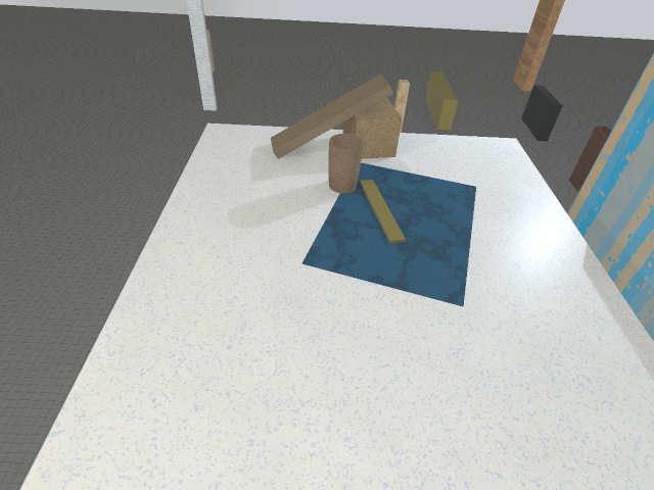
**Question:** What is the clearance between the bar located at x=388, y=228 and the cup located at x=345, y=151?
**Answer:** Approx. 0.8 cm

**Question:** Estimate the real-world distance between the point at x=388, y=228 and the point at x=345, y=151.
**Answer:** Approx. 13.6 cm

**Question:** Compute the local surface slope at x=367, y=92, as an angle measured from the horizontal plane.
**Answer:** Approx. 29°

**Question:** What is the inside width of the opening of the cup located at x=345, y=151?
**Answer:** Approx. 5.0 cm

